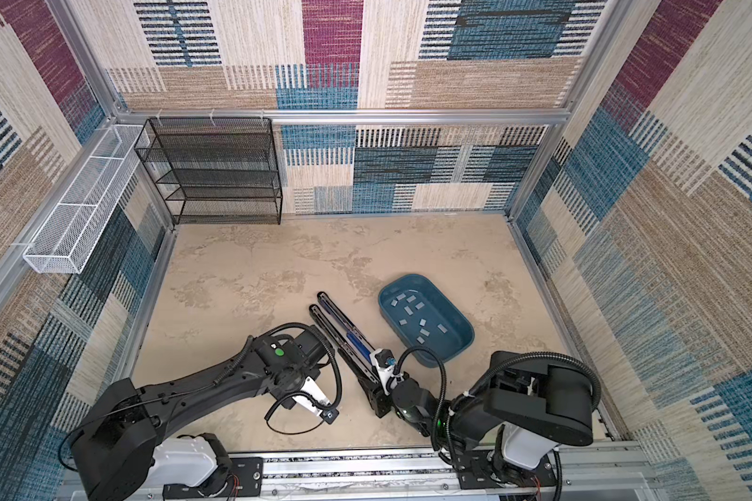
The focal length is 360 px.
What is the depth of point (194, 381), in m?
0.49
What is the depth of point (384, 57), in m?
0.87
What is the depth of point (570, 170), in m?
0.98
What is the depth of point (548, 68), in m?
0.89
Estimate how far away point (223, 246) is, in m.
1.17
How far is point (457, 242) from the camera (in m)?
1.17
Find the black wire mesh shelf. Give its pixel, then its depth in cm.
(208, 170), 112.3 cm
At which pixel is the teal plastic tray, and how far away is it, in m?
(421, 313), 0.993 m
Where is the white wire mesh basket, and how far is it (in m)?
(59, 245), 0.712 m
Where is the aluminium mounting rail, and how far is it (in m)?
(333, 485), 0.743 m
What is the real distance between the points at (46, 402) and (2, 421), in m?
0.10
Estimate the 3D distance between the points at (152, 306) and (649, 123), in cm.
127.0
